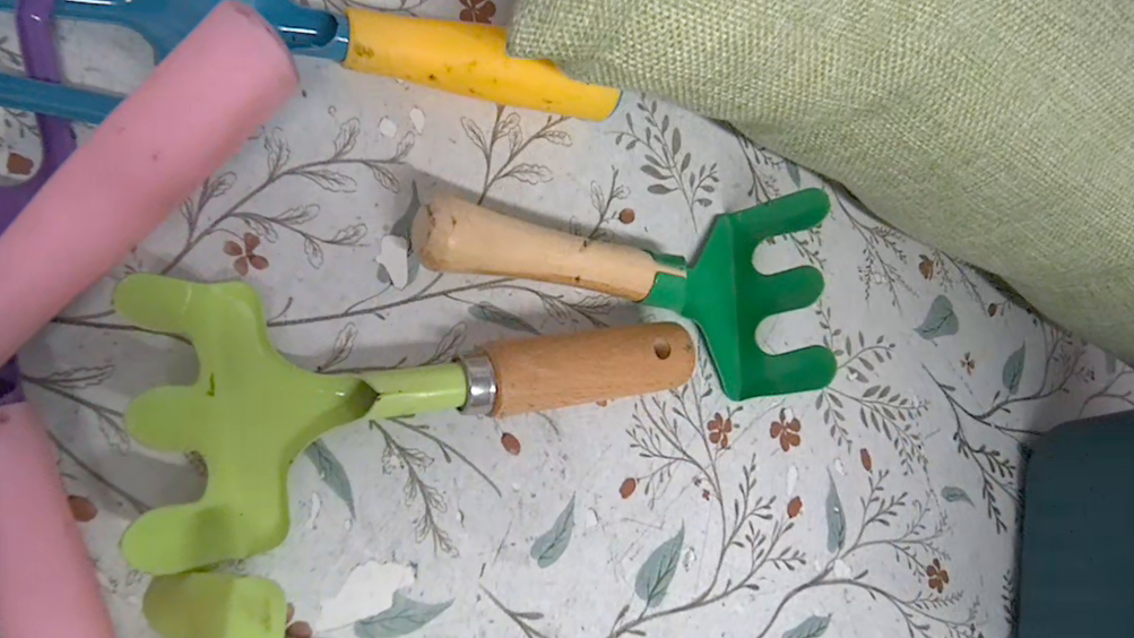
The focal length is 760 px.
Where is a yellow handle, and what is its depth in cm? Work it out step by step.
Position in the image: (456, 58)
Edge pixels: (351, 31), (619, 91)
Apparent span = sqrt((619 - 351)**2 + (91 - 31)**2) = 275 px
True span ~ 9.2 cm
Depth = focal length * true span / apparent span = 760 * 9.2 / 275 = 25.4 cm
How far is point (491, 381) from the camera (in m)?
0.233
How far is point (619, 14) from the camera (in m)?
0.215
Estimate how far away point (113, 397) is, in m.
0.204
